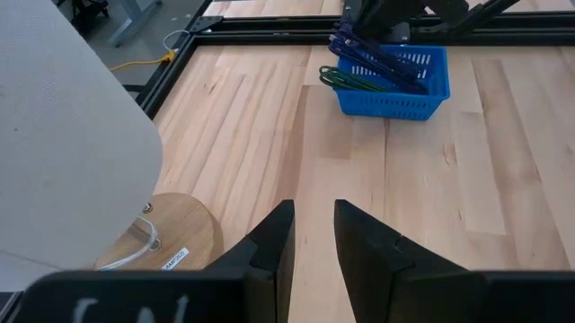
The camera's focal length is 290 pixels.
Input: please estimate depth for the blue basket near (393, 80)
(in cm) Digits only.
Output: 44.8
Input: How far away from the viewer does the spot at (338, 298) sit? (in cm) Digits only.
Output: 30.6
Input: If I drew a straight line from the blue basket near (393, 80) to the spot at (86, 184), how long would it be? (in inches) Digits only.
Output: 16.6
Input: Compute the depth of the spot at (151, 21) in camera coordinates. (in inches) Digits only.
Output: 100.2
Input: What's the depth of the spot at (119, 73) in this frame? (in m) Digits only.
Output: 2.149
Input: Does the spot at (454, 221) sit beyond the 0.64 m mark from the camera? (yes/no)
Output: No.
